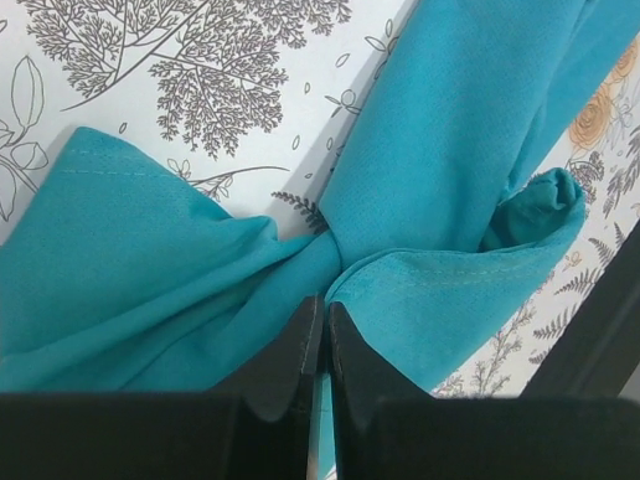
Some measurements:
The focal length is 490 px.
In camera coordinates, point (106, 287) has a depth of 15.4 centimetres.
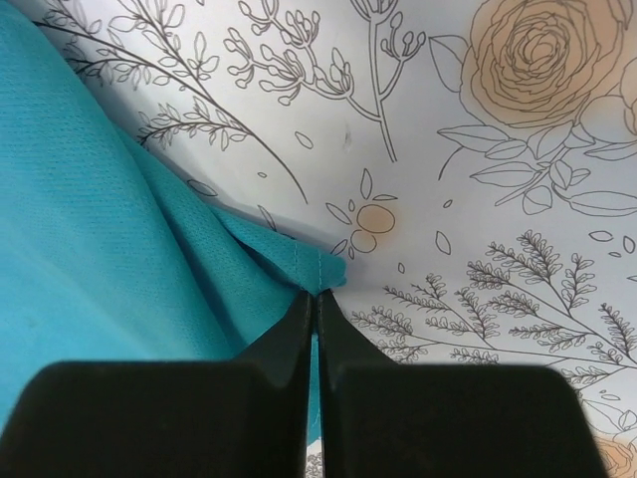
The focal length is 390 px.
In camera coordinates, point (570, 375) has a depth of 15.2 centimetres.
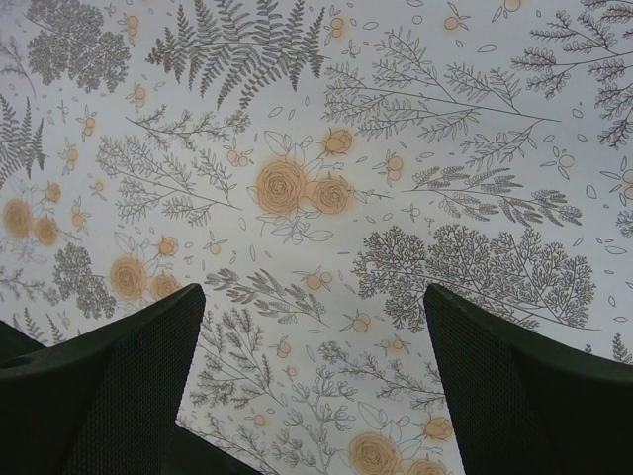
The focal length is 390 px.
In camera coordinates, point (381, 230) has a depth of 28.0 centimetres.
